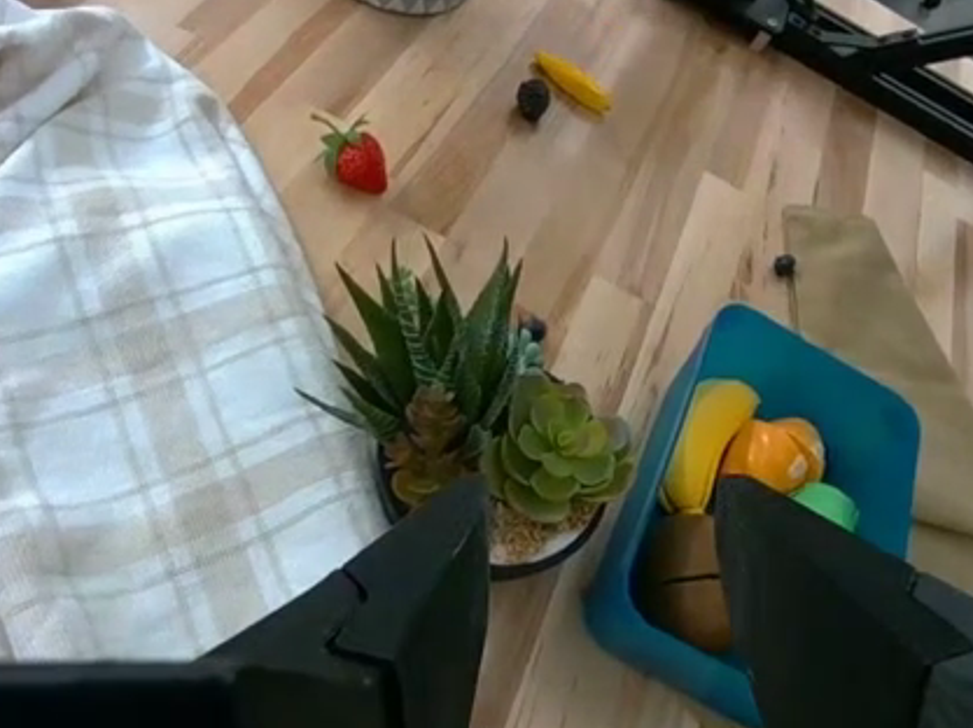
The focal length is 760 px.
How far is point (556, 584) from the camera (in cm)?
36.9
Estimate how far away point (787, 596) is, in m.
0.082
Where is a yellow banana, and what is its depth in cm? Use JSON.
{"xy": [572, 80], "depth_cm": 54.1}
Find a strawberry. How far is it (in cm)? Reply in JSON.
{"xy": [353, 152], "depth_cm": 42.4}
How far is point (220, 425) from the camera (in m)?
0.324
